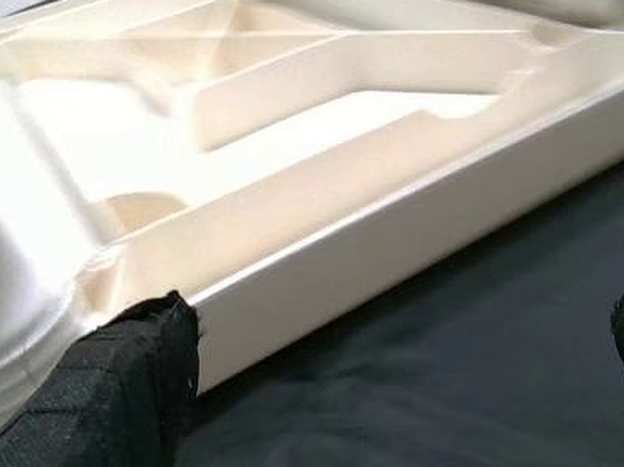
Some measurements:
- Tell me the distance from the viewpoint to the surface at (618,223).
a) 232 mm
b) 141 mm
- a
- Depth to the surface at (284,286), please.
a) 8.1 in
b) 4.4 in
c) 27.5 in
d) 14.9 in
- a
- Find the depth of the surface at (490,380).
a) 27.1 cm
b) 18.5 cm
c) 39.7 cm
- b
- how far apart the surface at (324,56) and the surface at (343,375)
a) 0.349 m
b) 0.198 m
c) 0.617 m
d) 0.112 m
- b
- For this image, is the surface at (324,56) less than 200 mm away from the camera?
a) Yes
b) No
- b
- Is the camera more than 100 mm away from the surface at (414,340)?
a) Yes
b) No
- a
